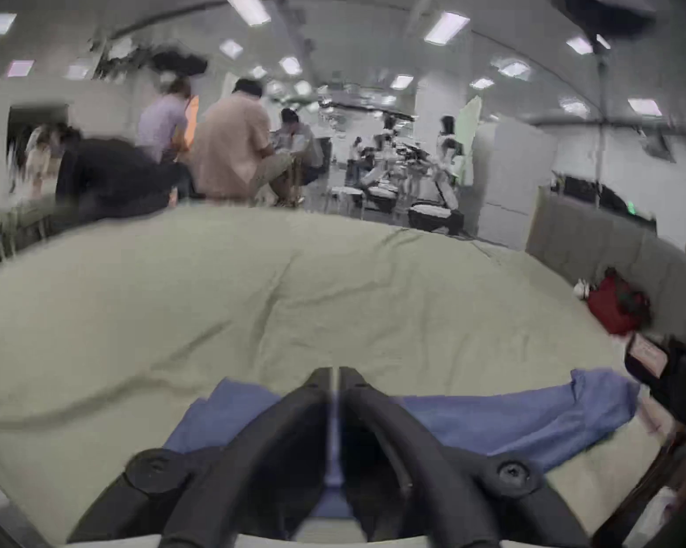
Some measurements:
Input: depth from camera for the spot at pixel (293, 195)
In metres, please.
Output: Its depth is about 2.391 metres.
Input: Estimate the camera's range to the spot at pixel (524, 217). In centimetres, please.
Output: Looks like 275.4 centimetres.
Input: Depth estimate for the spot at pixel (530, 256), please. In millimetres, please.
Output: About 1034 millimetres.
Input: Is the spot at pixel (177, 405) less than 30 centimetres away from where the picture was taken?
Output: yes
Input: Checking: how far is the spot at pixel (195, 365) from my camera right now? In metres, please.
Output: 0.247 metres from the camera.
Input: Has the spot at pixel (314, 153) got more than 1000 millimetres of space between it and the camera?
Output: yes
